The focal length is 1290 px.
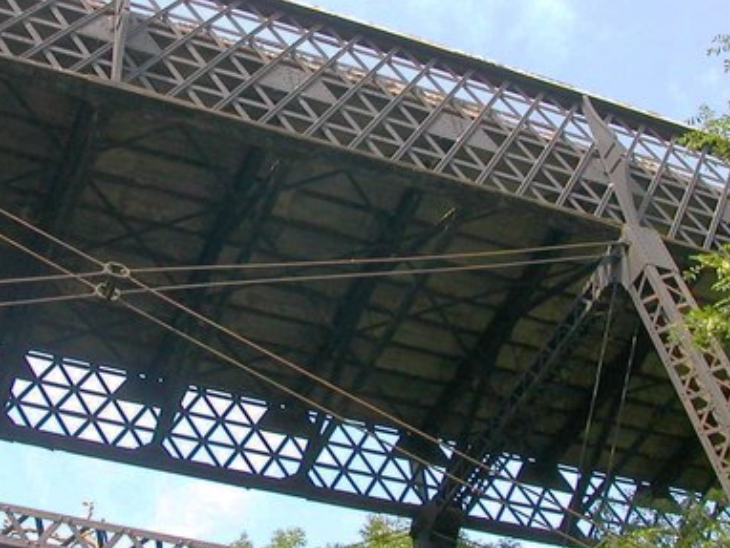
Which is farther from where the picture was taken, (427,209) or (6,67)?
(427,209)

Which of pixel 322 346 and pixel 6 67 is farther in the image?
pixel 322 346

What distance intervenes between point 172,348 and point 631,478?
8830 mm

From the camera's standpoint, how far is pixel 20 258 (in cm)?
1808

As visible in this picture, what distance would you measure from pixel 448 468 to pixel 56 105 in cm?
846

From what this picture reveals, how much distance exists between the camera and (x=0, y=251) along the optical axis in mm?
18108

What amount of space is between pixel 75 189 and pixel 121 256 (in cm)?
193

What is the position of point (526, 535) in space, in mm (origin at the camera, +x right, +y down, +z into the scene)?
(2560, 4163, 20696)

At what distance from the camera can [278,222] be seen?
59.9 feet

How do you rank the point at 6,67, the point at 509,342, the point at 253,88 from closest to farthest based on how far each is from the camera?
the point at 6,67
the point at 253,88
the point at 509,342

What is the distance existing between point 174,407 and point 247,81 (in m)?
5.59

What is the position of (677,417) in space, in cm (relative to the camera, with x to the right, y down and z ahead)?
(537, 247, 2262)

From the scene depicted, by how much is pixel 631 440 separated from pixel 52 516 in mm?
12821

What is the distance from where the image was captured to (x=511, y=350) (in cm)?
2074

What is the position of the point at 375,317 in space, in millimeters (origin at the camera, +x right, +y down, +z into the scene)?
(158, 675, 19863)

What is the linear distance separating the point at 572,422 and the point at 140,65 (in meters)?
10.1

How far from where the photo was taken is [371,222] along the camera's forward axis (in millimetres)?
18360

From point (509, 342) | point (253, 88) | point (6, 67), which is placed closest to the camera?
point (6, 67)

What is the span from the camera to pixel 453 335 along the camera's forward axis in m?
20.1

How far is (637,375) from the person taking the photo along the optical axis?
21788mm

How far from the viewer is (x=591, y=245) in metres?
16.8

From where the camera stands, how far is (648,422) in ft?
73.5

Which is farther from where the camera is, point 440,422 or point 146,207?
point 440,422
